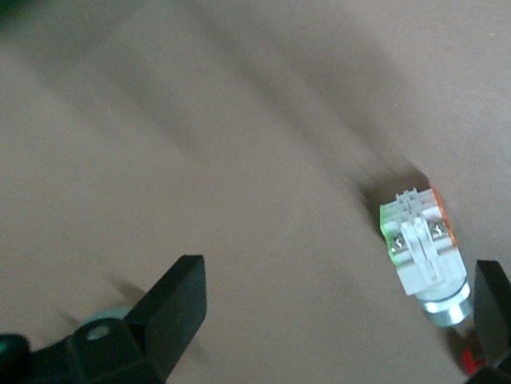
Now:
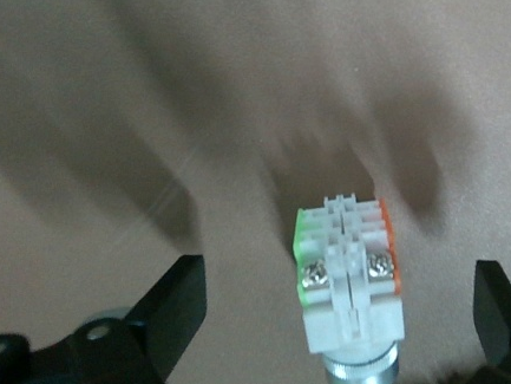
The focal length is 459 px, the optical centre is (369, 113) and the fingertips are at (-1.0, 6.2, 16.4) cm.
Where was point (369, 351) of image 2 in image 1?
[448, 289]
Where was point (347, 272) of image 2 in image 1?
[418, 237]
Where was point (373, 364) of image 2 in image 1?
[453, 298]
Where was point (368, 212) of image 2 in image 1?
[425, 197]
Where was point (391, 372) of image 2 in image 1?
[468, 303]
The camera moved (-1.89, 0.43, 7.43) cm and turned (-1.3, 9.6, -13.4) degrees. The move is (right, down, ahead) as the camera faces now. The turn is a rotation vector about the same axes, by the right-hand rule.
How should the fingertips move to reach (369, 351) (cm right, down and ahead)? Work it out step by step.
Same point in image 1: (448, 289)
Lens distortion: small
With the camera's turn undone = (448, 289) rotated by (1.3, -9.6, 13.4) degrees = (330, 280)
Disparity in y = 280 - 351 = -71 px
Pixels from centre = 280 - 113 = 167 px
Depth = (focal length × move down - pixels from centre × move ahead) / disparity = (459 × 0.43 - 167 × 7.43) / (-71) = (197.37 - 1240.81) / (-71) = -1043.44 / (-71) = 14.7 cm
Right of the camera = (x - centre x) × depth / focal length = (369 - 369) × 14.7 / 459 = 0.0 cm
Down from the camera = (y - centre y) × depth / focal length = (351 - 113) × 14.7 / 459 = 7.6 cm
Offset = (right, down, depth) - fingertips = (0.0, 7.6, 14.7) - (-1.0, 6.2, 16.4) = (1.0, 1.4, -1.7) cm
Between the fingers? maybe
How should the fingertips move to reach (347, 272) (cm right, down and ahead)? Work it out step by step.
Same point in image 1: (418, 237)
Lens distortion: small
With the camera's turn undone = (418, 237) rotated by (1.3, -9.6, 13.4) degrees = (313, 225)
Disparity in y = 225 - 272 = -47 px
Pixels from centre = 225 - 113 = 112 px
Depth = (focal length × move down - pixels from centre × move ahead) / disparity = (459 × 0.43 - 112 × 7.43) / (-47) = (197.37 - 832.16) / (-47) = -634.79 / (-47) = 13.5 cm
Right of the camera = (x - centre x) × depth / focal length = (347 - 369) × 13.5 / 459 = -0.6 cm
Down from the camera = (y - centre y) × depth / focal length = (272 - 113) × 13.5 / 459 = 4.7 cm
Offset = (right, down, depth) - fingertips = (-0.6, 4.7, 13.5) - (-1.0, 6.2, 16.4) = (0.4, -1.5, -2.9) cm
Between the fingers? maybe
